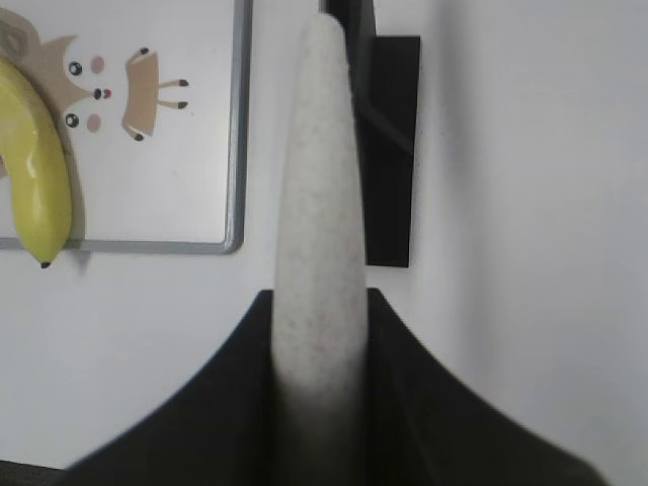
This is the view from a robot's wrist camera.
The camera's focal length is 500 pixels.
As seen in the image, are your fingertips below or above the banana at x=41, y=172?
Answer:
The fingertips appear below the banana at x=41, y=172 in the image.
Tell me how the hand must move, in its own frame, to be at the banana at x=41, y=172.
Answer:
The hand-frame displacement from the fingertips to the banana at x=41, y=172 is 18.3 cm to the left, 3.3 cm down and 22.4 cm forward.
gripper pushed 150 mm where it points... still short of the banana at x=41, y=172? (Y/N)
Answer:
Y
